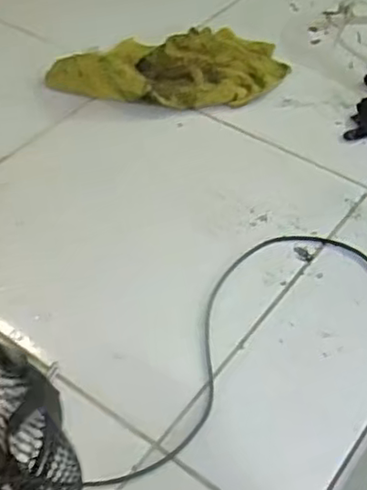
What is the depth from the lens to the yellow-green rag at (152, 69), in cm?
91.8
